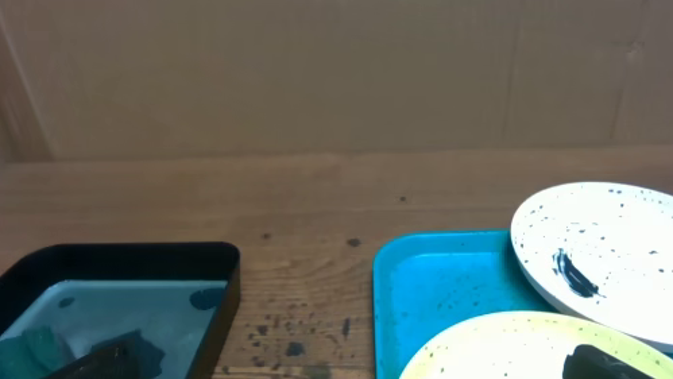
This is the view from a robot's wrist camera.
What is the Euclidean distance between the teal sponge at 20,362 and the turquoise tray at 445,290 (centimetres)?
Around 31 centimetres, point to point.
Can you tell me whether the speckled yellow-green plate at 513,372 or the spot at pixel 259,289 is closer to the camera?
the speckled yellow-green plate at 513,372
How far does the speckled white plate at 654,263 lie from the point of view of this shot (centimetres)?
It's 34 centimetres away.
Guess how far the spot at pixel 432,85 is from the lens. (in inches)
About 23 inches from the camera.
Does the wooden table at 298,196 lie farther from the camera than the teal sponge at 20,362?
yes
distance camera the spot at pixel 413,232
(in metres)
About 0.41 metres from the camera.
